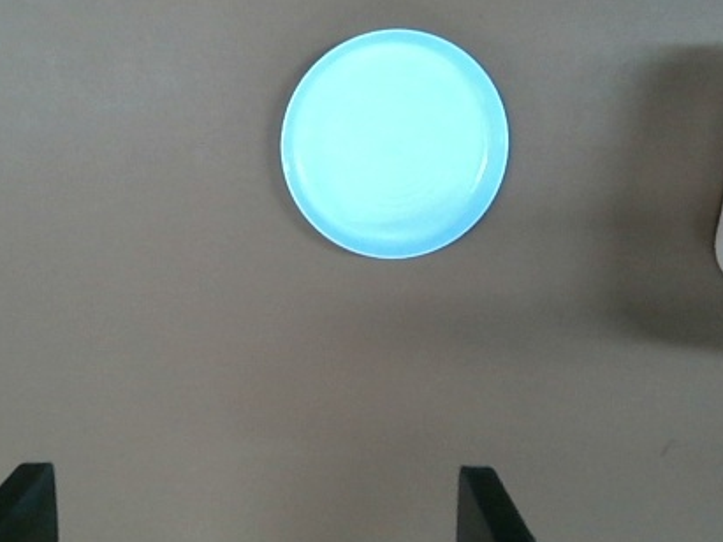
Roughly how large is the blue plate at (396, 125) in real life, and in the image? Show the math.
Physical size ≈ 18.6 cm
Edges: (394, 30), (394, 257)
Size in pixels = 257 - 30 = 227 px
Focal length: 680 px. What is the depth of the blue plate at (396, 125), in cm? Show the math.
Depth = focal length * physical size / size in pixels = 680 * 18.6 / 227 = 55.7 cm
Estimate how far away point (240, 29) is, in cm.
56.0
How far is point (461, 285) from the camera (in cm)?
59.6
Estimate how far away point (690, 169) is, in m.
0.577
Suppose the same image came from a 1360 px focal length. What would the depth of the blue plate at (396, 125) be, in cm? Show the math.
Depth = focal length * physical size / size in pixels = 1360 * 18.6 / 227 = 111.4 cm
